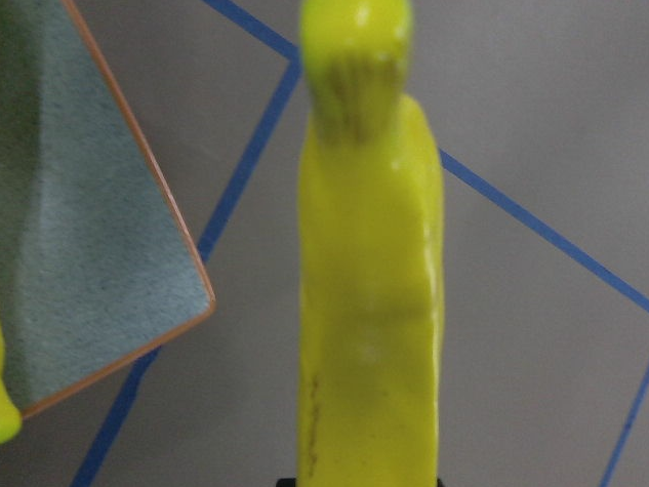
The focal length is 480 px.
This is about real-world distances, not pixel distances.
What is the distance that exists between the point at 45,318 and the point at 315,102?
173 millimetres

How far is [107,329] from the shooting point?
0.726 feet

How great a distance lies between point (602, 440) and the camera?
415 millimetres

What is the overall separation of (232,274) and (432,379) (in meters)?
0.20

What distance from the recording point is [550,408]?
1.286 ft

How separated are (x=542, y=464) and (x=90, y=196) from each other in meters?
0.40

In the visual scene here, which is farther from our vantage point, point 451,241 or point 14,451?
point 451,241

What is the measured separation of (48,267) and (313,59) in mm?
170

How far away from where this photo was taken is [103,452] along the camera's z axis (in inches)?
10.93

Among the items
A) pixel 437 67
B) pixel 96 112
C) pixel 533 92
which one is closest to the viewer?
pixel 96 112

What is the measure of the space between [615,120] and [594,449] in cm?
28.3

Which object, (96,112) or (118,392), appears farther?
(118,392)

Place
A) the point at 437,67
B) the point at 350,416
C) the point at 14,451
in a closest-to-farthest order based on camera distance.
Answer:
the point at 350,416 < the point at 14,451 < the point at 437,67

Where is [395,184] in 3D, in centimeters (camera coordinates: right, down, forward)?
(1.7, -1.4, 11.2)

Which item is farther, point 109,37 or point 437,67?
point 437,67

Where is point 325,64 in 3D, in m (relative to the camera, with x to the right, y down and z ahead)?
(0.000, -0.042, 0.112)

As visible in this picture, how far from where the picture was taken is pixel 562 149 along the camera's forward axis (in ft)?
1.24

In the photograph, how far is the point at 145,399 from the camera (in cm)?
28.3

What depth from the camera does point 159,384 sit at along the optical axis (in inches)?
11.24

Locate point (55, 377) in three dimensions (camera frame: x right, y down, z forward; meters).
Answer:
(-0.122, 0.061, 0.215)

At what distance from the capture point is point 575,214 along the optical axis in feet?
1.27

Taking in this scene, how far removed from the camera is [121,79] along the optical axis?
266mm

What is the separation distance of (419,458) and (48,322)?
18.1cm
